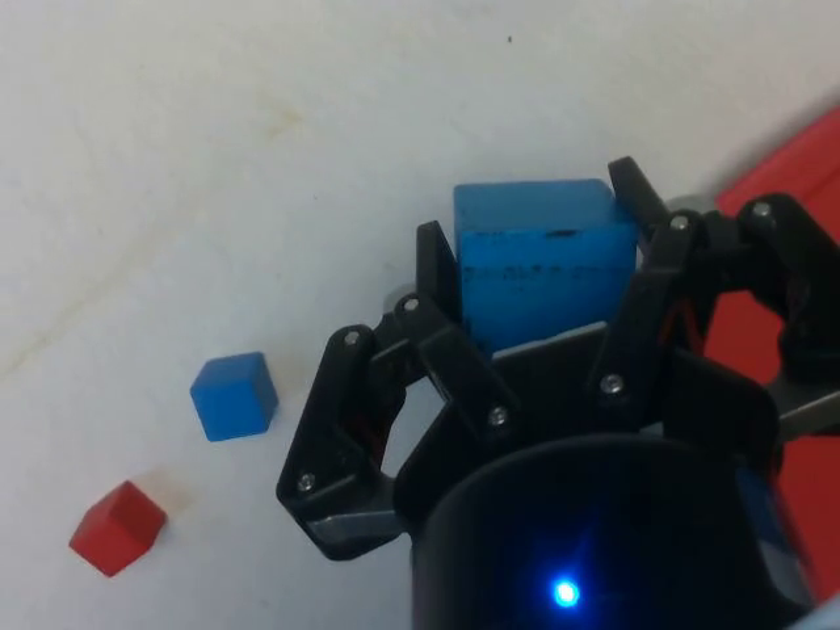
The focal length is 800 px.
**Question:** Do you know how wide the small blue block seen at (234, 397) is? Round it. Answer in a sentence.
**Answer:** I'd say 4 centimetres.

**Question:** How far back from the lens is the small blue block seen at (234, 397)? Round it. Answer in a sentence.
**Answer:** I'd estimate 36 centimetres.

